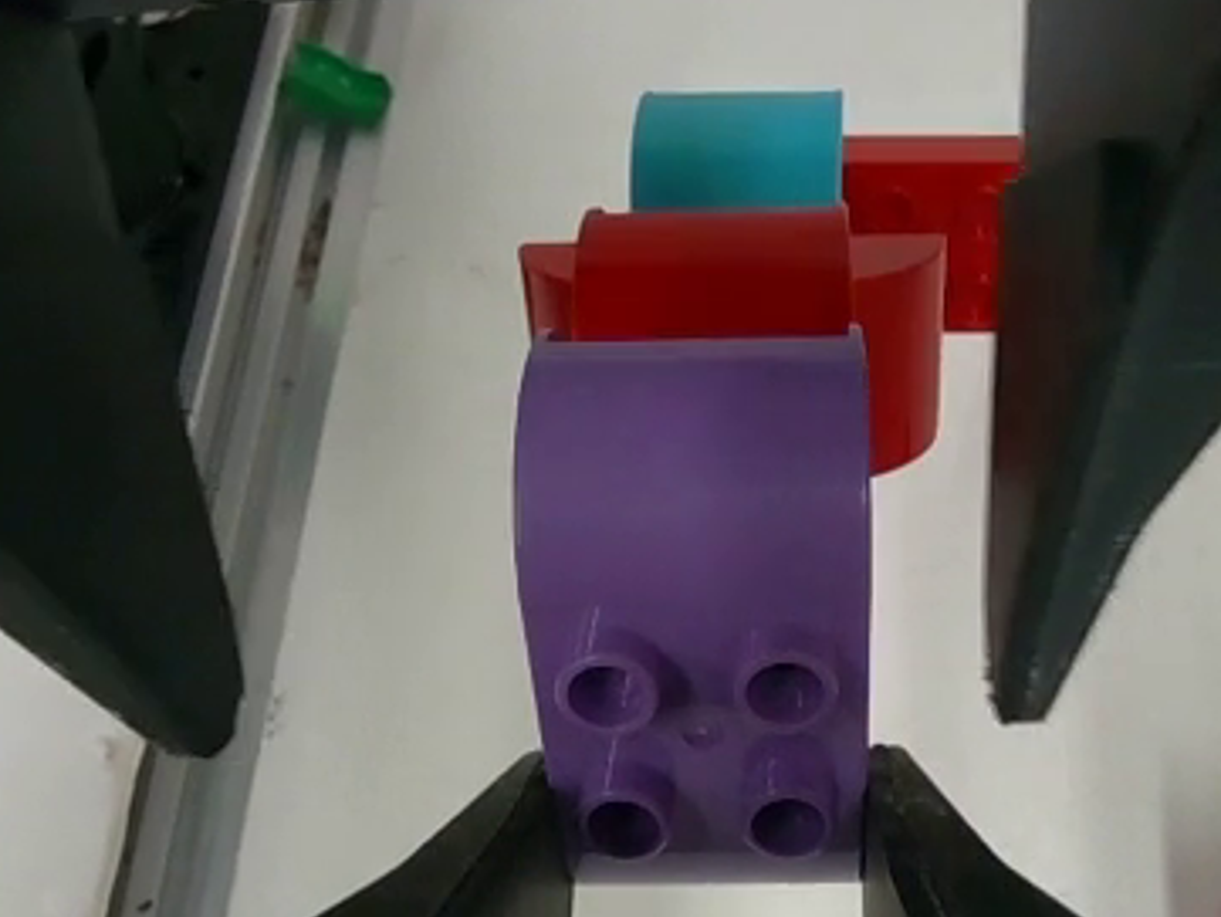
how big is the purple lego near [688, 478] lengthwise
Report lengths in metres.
In the real world, the longest dimension of the purple lego near [688, 478] is about 0.051 metres.
